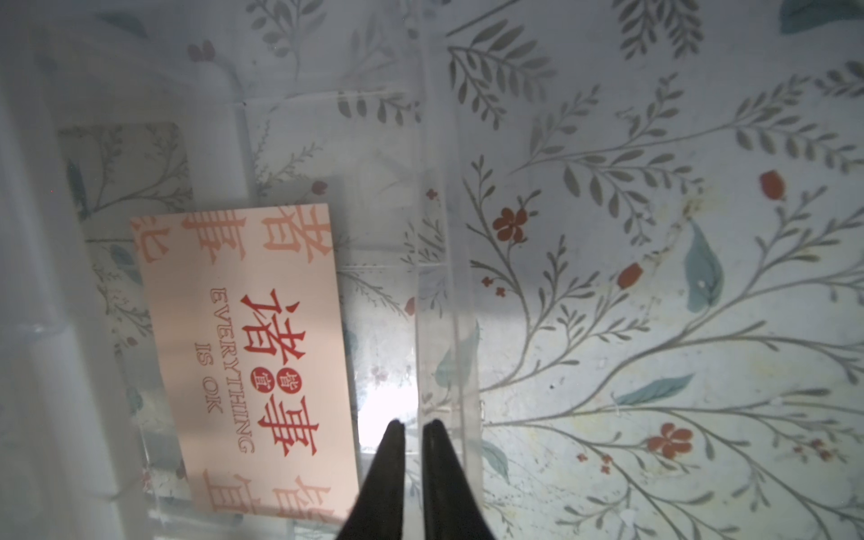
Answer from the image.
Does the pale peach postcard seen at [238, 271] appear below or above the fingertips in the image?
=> above
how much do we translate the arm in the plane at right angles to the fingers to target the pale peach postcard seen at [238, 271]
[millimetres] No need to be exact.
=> left: 84 millimetres, up: 23 millimetres
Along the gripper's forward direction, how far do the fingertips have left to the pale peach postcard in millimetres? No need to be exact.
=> roughly 60 millimetres
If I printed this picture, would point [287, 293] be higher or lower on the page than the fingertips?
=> higher
